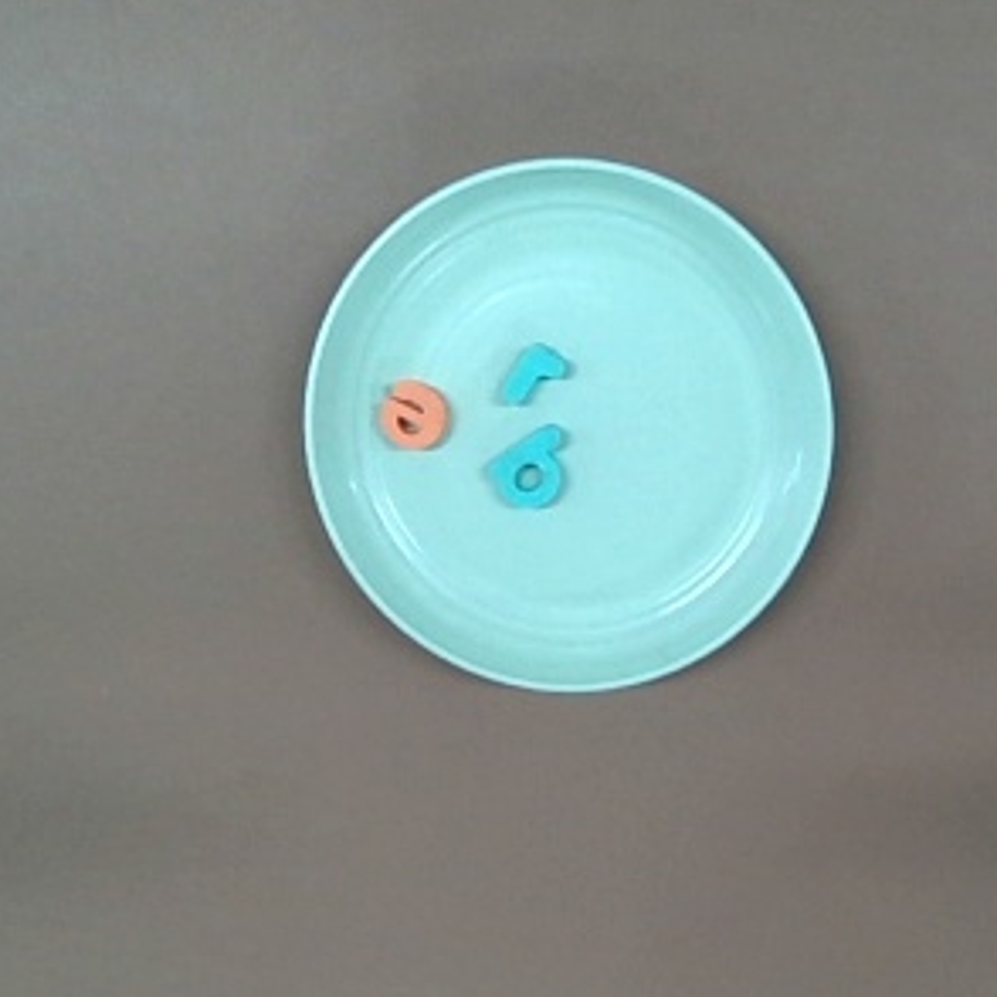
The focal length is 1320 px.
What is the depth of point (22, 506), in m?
0.531
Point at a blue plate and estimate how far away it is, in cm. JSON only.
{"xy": [686, 456], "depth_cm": 51.3}
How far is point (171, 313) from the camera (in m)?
0.508
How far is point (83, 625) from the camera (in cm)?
54.4
